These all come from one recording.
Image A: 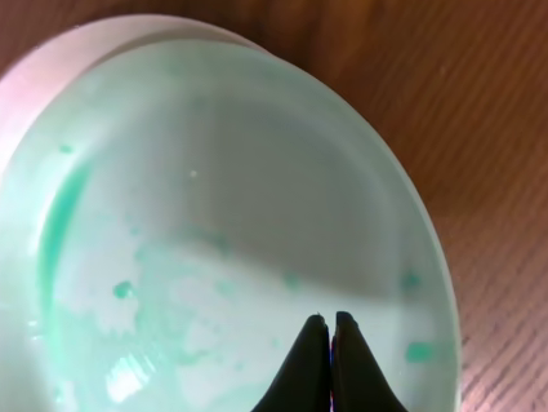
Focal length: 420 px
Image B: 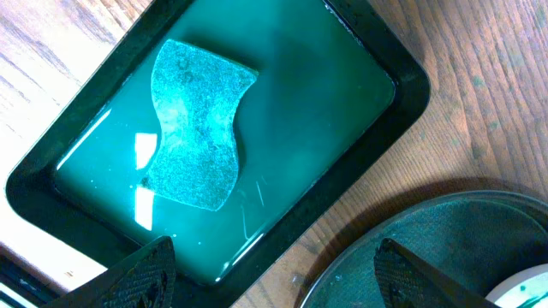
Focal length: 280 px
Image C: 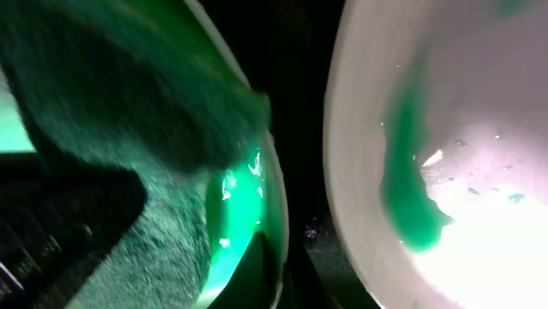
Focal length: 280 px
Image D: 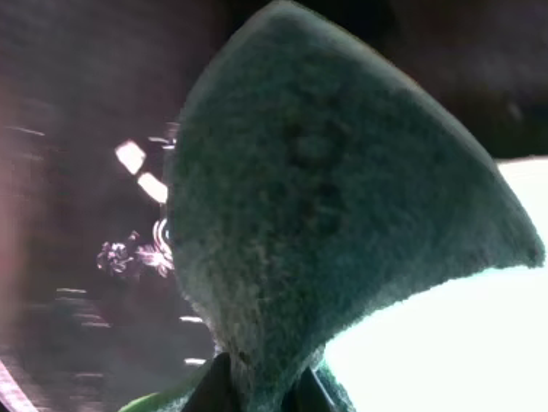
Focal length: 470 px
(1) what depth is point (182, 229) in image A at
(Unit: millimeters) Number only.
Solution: 169
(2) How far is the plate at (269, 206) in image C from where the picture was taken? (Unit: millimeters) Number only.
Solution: 88
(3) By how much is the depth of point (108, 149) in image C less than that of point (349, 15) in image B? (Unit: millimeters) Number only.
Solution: 140
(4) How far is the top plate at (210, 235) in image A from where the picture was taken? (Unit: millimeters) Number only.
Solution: 166
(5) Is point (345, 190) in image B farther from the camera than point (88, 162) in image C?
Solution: Yes
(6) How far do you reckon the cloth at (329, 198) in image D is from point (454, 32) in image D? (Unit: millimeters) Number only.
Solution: 63
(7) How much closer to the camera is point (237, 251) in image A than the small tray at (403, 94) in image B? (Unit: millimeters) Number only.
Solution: 71
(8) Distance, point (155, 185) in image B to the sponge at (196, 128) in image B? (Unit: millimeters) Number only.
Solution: 54
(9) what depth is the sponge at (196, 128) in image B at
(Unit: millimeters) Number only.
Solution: 203
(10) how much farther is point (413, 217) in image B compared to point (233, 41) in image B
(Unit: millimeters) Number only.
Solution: 55
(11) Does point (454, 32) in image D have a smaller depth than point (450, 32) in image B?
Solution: Yes
